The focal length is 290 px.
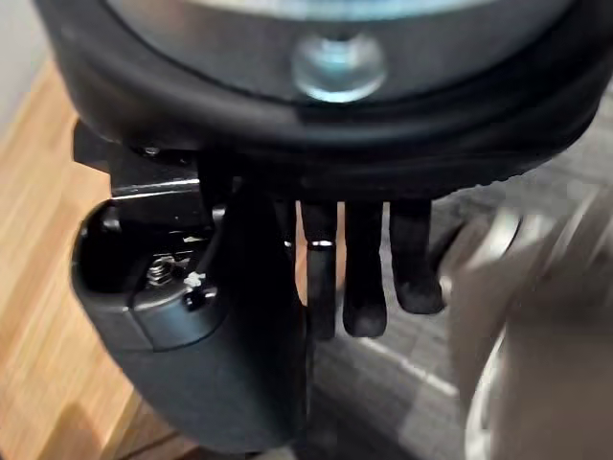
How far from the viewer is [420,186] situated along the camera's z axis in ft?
0.222

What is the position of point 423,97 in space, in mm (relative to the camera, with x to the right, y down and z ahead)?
(18, -23, 48)

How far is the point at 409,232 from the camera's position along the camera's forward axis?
0.122 m

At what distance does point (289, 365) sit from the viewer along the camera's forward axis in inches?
2.98

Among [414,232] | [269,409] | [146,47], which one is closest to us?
[146,47]

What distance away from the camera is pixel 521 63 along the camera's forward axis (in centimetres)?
4.6

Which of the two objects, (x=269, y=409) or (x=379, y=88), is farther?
(x=269, y=409)

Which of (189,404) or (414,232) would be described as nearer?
(189,404)

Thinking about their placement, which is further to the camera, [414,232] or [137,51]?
[414,232]

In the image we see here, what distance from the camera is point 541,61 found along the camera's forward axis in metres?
0.047

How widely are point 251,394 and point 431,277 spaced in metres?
0.093

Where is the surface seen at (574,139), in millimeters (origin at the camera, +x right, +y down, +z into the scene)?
(56, -20, 61)

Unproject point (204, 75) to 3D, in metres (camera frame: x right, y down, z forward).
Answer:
(-0.017, -0.026, 0.047)

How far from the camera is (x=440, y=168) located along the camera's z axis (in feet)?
0.200

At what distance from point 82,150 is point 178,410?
61mm

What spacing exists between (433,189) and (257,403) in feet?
0.216

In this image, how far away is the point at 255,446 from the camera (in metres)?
0.076

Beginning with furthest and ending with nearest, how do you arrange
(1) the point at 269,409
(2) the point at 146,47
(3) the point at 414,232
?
(3) the point at 414,232
(1) the point at 269,409
(2) the point at 146,47

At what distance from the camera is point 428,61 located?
44 mm

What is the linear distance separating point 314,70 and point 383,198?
38 mm

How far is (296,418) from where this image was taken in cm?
8.3
